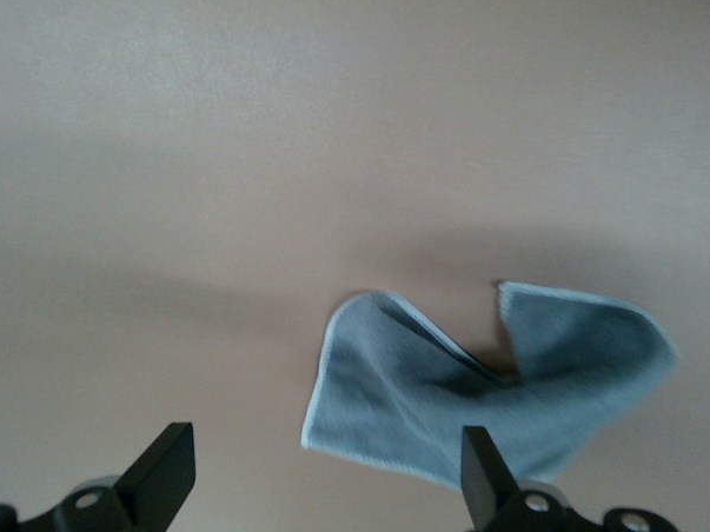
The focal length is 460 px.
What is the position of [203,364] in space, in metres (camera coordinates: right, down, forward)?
(-0.102, 0.066, 0.308)

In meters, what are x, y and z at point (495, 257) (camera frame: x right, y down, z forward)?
(0.087, -0.005, 0.281)

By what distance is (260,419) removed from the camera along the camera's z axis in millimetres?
315

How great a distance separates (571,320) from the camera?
28.5 centimetres

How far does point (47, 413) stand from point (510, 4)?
39.8 centimetres

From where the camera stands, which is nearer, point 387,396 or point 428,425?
point 428,425

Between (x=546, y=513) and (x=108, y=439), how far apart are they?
12.68 inches

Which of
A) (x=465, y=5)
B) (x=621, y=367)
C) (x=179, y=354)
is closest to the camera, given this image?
(x=465, y=5)

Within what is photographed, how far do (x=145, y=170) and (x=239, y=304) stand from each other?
3.94 inches

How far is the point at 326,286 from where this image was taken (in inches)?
11.44

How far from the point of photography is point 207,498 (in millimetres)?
333

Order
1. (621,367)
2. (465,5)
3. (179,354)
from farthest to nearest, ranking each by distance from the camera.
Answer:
(179,354)
(621,367)
(465,5)

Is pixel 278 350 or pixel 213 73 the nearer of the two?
pixel 213 73

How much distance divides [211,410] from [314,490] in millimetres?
95

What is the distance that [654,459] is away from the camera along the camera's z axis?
0.31 meters

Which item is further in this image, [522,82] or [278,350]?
[278,350]

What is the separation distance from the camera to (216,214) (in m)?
0.28

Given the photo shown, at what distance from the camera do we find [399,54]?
0.26 meters

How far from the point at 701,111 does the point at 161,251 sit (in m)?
0.33

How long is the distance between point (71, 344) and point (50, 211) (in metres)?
0.09

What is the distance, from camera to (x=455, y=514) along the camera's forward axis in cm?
32.7

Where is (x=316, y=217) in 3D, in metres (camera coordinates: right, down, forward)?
(-0.024, -0.030, 0.280)

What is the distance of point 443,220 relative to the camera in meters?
0.28
